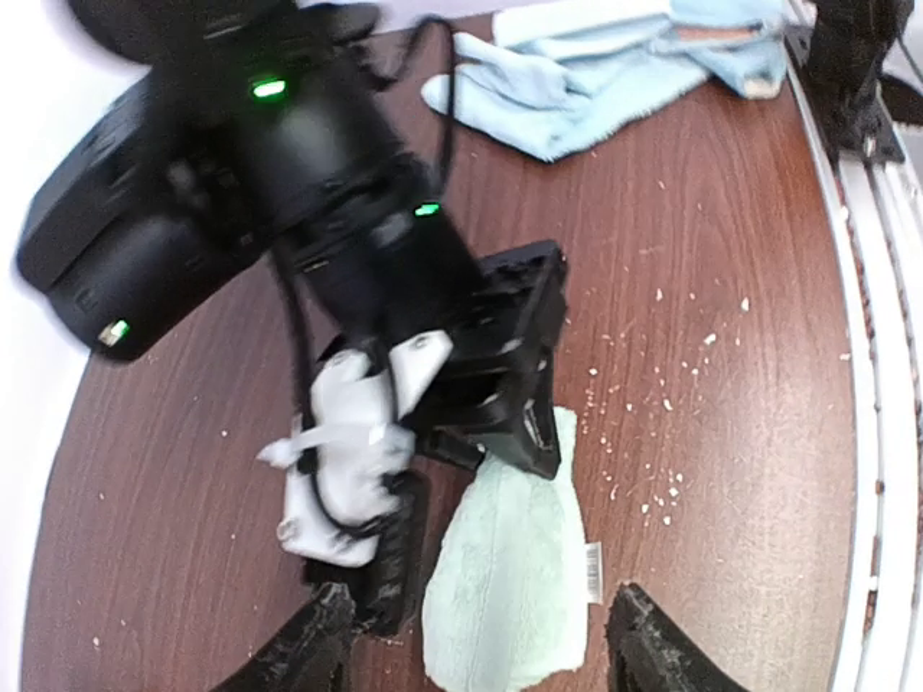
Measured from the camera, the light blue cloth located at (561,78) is 310 mm away.
